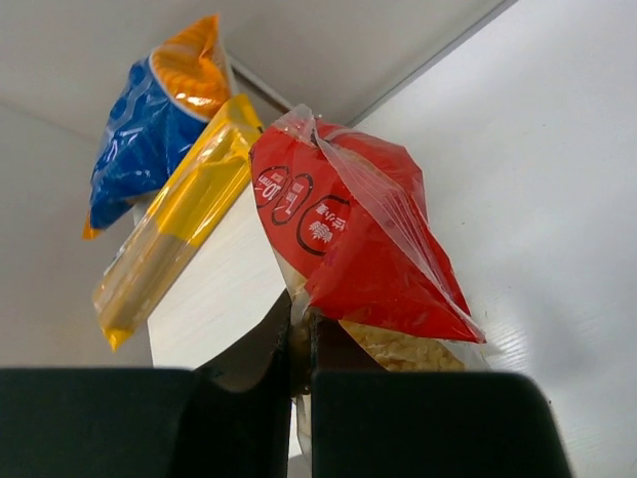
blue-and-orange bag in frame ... Yes.
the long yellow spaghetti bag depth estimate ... 0.403 m.
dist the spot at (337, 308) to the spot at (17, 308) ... 0.452 m.
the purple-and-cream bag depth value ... No purple-and-cream bag in view.
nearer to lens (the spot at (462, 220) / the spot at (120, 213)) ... The spot at (120, 213).
